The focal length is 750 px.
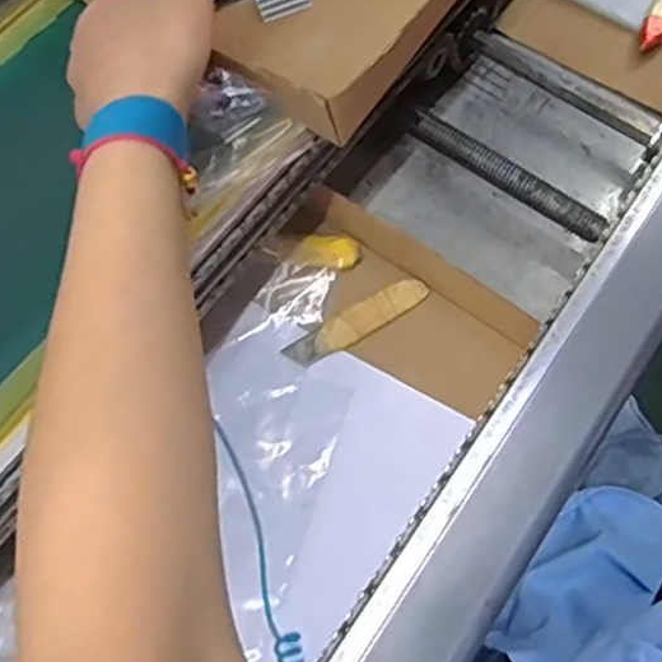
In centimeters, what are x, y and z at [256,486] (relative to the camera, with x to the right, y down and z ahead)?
(-4.1, 8.8, 46.4)

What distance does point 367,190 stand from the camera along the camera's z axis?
1.738 feet

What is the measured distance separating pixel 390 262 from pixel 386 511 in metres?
0.158

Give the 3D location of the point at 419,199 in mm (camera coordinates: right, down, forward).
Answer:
(65, -96, 524)

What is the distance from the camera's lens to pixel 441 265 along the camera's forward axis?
47.9cm

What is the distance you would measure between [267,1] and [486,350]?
254mm

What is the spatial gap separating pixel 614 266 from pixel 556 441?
0.312ft

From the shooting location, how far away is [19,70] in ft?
1.481

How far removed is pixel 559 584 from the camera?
0.461 m

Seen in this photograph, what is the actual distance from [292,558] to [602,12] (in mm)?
462

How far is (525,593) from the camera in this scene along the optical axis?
470 millimetres

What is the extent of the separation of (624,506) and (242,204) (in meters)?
0.314

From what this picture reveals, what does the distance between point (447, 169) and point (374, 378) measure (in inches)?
6.45

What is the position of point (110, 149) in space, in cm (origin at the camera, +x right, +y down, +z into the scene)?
(-8.3, -7.1, 29.1)

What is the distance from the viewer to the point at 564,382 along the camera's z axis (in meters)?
0.355

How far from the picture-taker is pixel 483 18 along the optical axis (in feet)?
1.715

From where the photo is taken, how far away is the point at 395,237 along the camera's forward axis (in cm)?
49.0

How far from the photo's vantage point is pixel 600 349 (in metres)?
0.362
